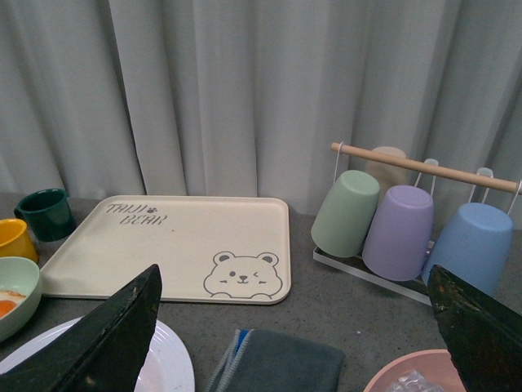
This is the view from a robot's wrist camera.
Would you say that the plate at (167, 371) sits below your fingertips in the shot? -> Yes.
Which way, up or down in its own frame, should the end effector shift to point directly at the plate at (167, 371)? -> Down.
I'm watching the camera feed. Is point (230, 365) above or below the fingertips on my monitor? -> Below.
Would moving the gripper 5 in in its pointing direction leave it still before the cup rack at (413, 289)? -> Yes.
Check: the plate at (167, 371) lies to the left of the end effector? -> Yes.
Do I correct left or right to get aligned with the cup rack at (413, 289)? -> Right.
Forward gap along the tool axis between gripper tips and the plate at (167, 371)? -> 12.7 cm.
